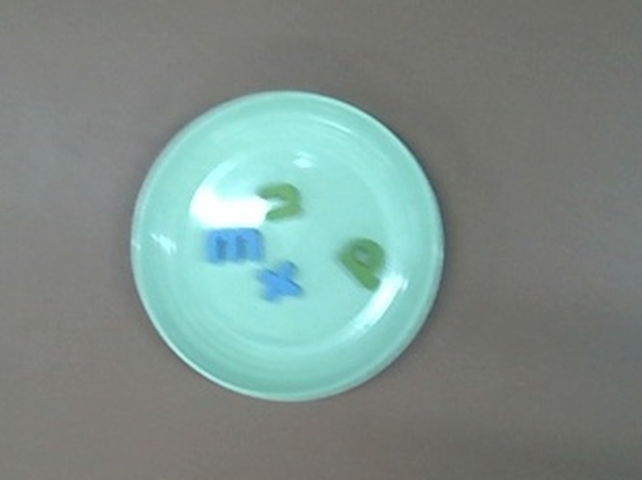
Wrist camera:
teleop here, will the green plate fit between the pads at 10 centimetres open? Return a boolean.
false
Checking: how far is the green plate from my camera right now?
Its depth is about 54.3 centimetres.
